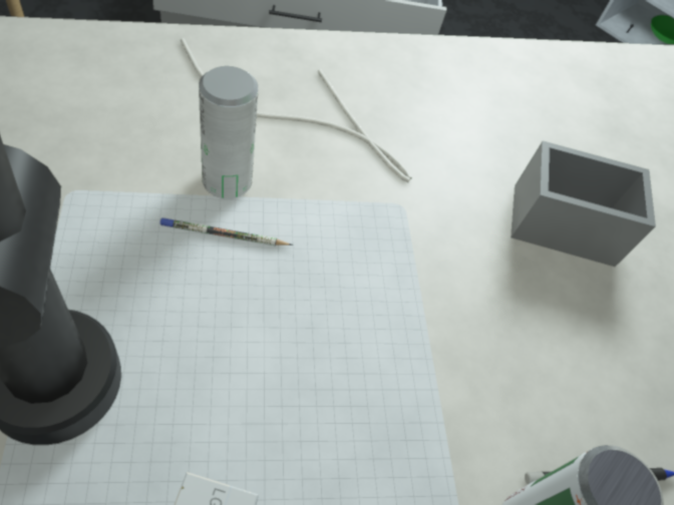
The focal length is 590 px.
If you stretched a string from the bin at (578, 217) straight to the can at (228, 130), how long would it be?
A. 71.1 centimetres
B. 287.5 centimetres
C. 143.0 centimetres
D. 35.4 centimetres
D
Estimate depth: the bin at (578, 217).
A. 60.1 centimetres
B. 29.4 centimetres
C. 14.4 centimetres
A
The pen at (222, 231) to the spot at (647, 471), how far?
A. 11.2 centimetres
B. 39.9 centimetres
C. 21.1 centimetres
B
From the viewpoint of this shot, is the can at (228, 130) under 70 centimetres away?
A. Yes
B. No
A
how far is the spot at (512, 237) from the spot at (205, 109) in real life
A. 15.9 centimetres
B. 7.3 centimetres
C. 76.2 centimetres
D. 34.8 centimetres
D
What's farther from the viewpoint: the spot at (256, 24) or the spot at (512, 237)?
A. the spot at (512, 237)
B. the spot at (256, 24)
B
